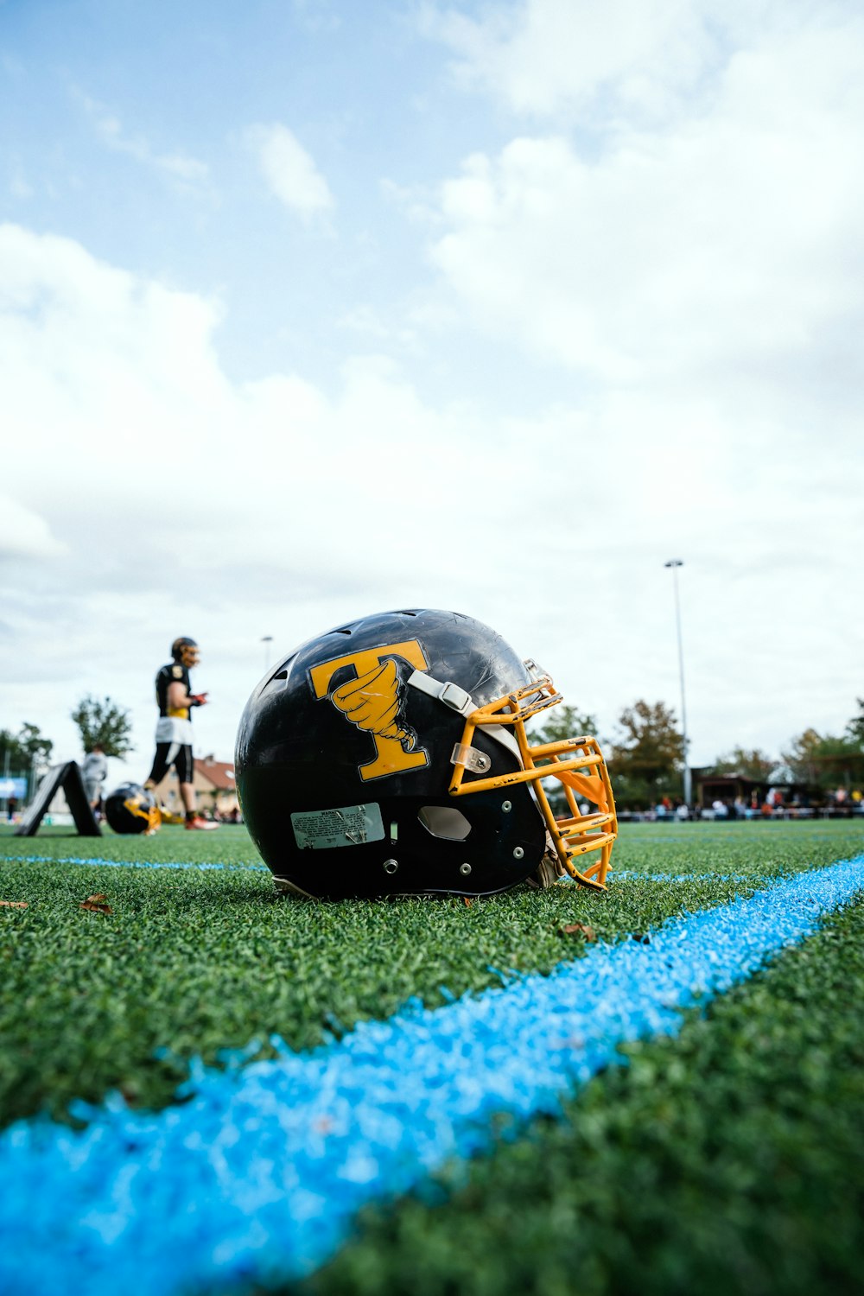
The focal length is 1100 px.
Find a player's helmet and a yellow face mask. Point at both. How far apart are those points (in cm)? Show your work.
Player's helmet: pixel (414, 766), depth ≈ 85.2 cm
Yellow face mask: pixel (540, 766), depth ≈ 90.0 cm
Difference in the image plane ≈ 10.3 cm
Depth difference = 90.0 - 85.2 = 4.8 cm
Total distance = sqrt(difference in the image plane^2 + depth difference^2) = sqrt(10.3^2 + 4.8^2) = 11.4 cm
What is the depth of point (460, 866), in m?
0.87
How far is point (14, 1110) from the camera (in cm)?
47.3
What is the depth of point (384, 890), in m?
0.88
